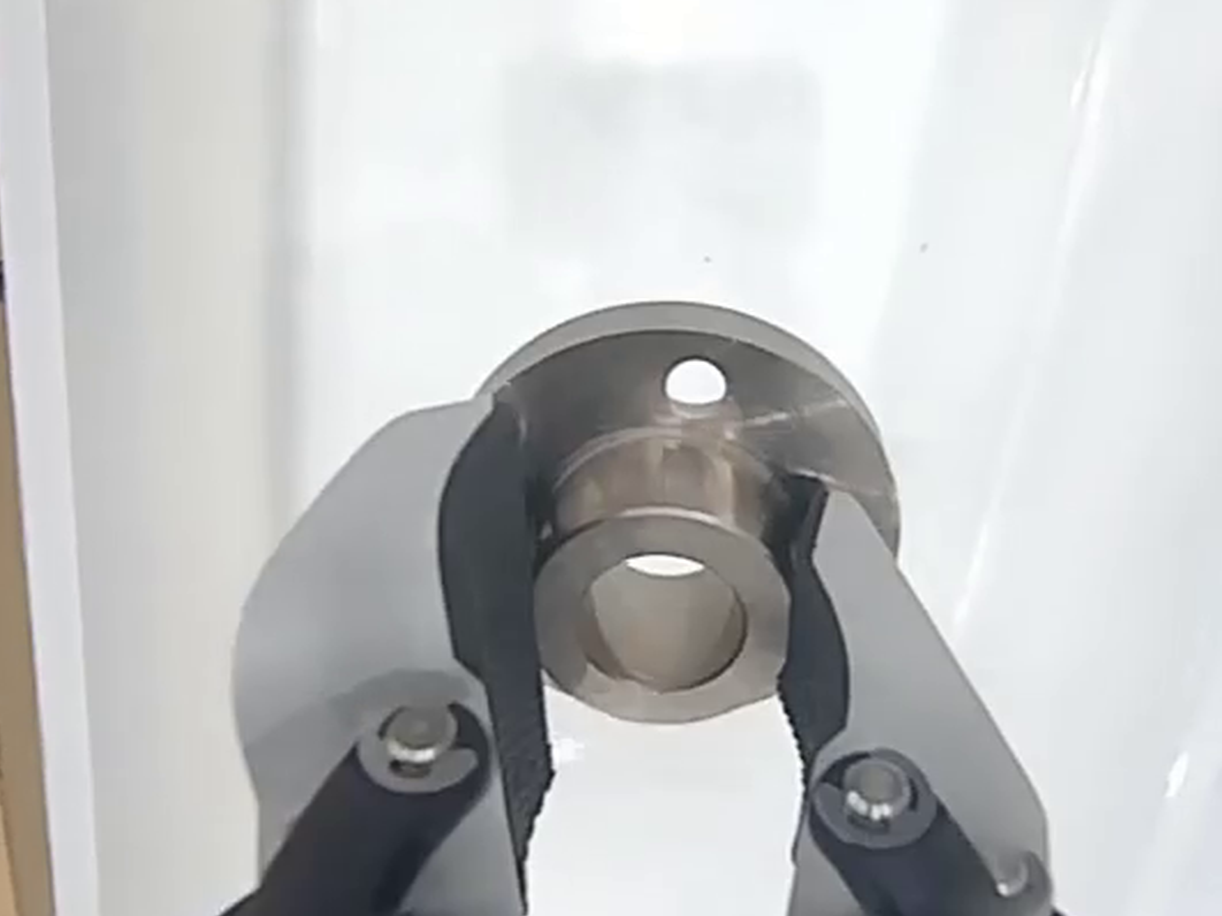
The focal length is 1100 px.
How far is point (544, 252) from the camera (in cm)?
25.0
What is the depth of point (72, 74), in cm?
23.6
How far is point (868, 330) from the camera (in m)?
0.255
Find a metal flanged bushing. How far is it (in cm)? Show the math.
Pixel: (675, 431)
Endpoints: (667, 304), (742, 705)
Apparent size = sqrt((742 - 667)^2 + (705 - 304)^2) = 408 px
True size ≈ 4.9 cm
Distance = focal length * true size / apparent size = 1100 * 4.9 / 408 = 13.2 cm
